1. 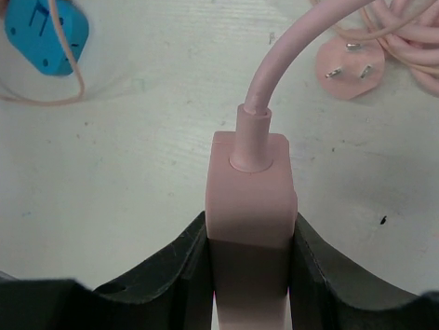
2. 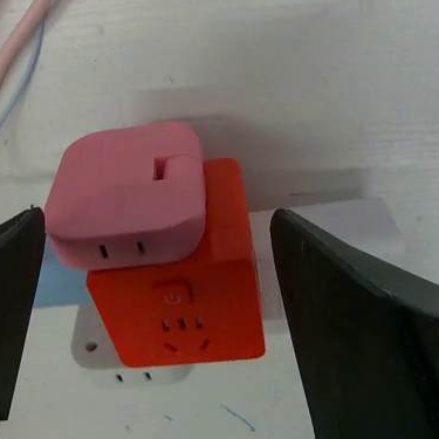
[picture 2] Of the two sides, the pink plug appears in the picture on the left.
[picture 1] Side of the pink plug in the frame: right.
